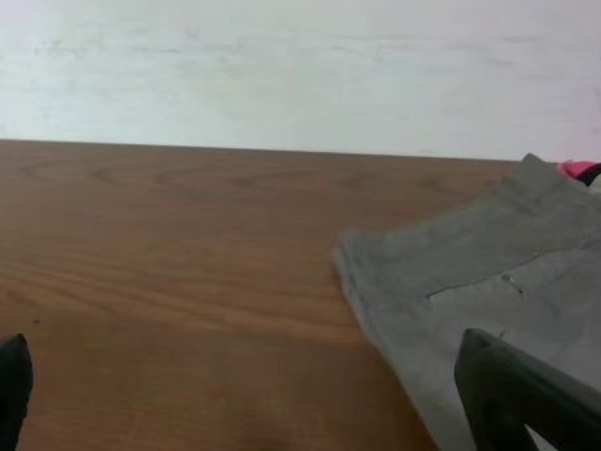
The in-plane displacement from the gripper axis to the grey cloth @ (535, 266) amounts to 23.7 centimeters right and 11.5 centimeters down.
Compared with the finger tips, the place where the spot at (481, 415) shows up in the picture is lower.
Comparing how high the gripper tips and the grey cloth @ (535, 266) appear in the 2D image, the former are lower.
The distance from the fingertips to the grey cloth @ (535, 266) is 34.7 centimeters.
